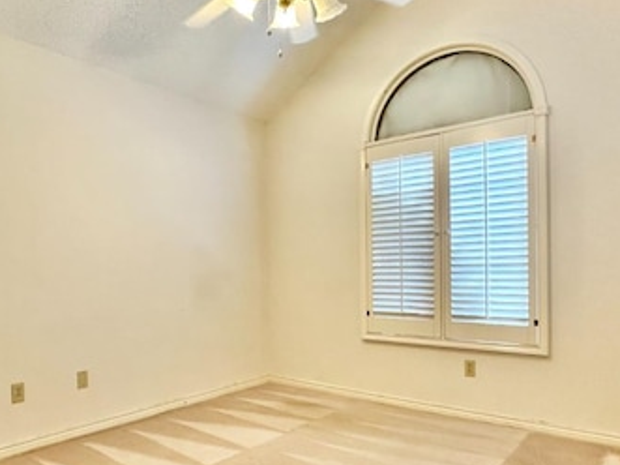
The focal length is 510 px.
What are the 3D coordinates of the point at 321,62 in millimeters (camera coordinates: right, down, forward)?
(67, -1349, 4227)

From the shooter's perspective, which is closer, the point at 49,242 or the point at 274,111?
the point at 49,242

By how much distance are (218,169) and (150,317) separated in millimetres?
1327

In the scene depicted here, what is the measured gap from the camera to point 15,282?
2.74 meters

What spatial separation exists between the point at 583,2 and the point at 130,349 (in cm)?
350

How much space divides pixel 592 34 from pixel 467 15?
78 cm

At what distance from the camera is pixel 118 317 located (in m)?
3.27

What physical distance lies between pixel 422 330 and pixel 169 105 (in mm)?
2438

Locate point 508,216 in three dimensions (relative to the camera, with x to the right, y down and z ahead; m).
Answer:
(1.22, -0.09, 3.31)

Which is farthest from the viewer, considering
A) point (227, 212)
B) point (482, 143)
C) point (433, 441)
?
point (227, 212)

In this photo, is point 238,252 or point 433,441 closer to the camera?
point 433,441

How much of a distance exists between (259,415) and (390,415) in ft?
2.92

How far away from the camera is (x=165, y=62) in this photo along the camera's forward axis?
3.44 meters

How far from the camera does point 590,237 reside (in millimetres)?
3093

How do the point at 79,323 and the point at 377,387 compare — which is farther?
the point at 377,387

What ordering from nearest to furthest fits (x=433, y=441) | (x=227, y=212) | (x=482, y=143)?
(x=433, y=441), (x=482, y=143), (x=227, y=212)

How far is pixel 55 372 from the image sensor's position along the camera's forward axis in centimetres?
288

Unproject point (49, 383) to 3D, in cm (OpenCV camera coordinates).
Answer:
(-157, 90, 284)

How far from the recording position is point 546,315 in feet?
10.4

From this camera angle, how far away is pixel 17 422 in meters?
2.66

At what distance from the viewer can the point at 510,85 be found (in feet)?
11.3

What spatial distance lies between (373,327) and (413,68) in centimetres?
190

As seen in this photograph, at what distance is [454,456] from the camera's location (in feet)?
8.79
